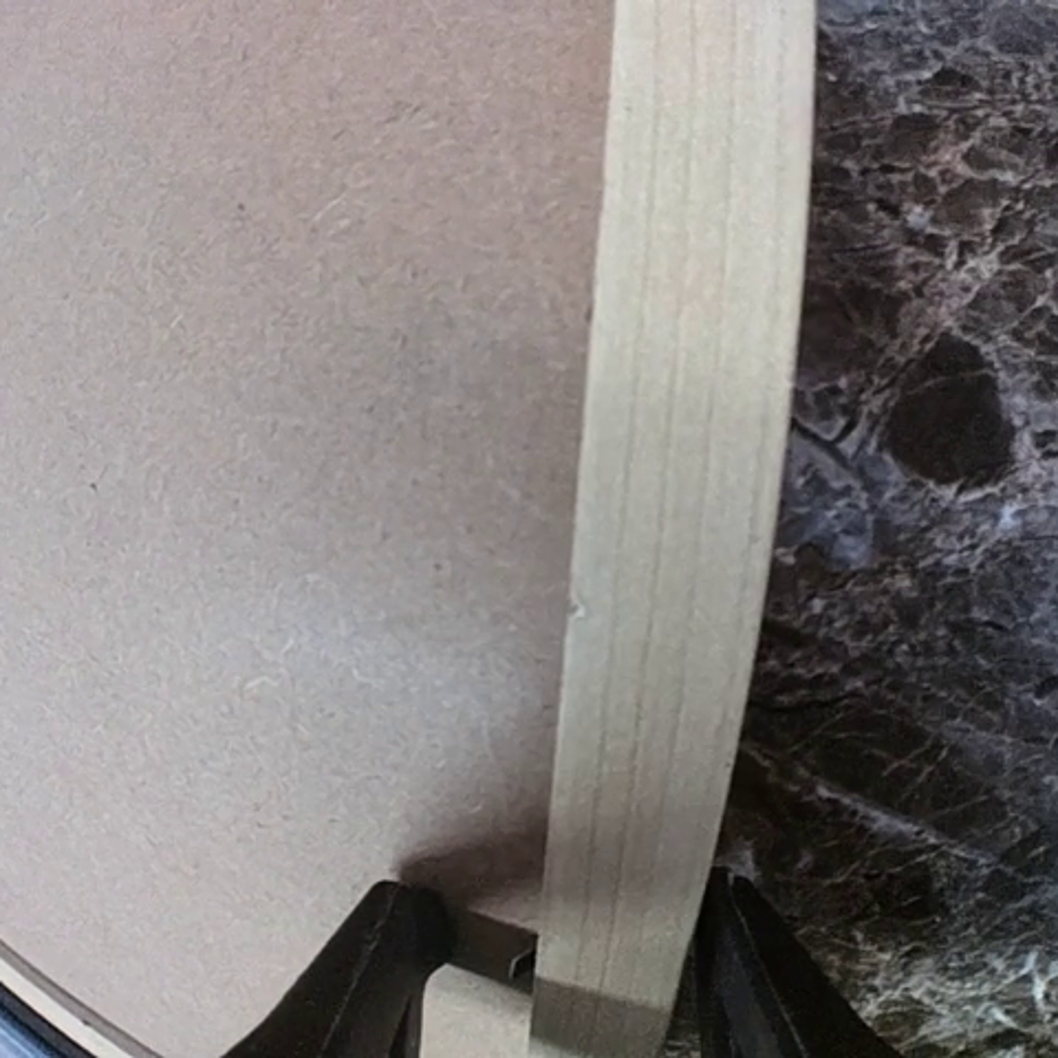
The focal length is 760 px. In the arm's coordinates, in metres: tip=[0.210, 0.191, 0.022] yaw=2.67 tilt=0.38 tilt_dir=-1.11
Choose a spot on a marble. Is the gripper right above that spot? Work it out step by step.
Marble: at (1006, 810)
Spot straight below the gripper: (560, 913)
Offset right in the picture ≈ 0.060 m
Offset up in the picture ≈ 0.015 m
Picture right, in the arm's axes = (cos(yaw), sin(yaw)) = (cos(2.67), sin(2.67)) = (-0.891, 0.454)
Picture up, in the arm's axes = (-sin(yaw), cos(yaw)) = (-0.454, -0.891)
Move = offset right × picture right + offset up × picture up = 0.060 × (-0.891, 0.454) + 0.015 × (-0.454, -0.891) = (-0.060, 0.014) m
New position = tip + move = (0.210, 0.191) + (-0.060, 0.014) = (0.150, 0.205) m
Distance to move = √((-0.060)² + 0.014²) = 0.062 m
Lined up (within 0.02 m)? 0.062 ≥ 0.02, so no
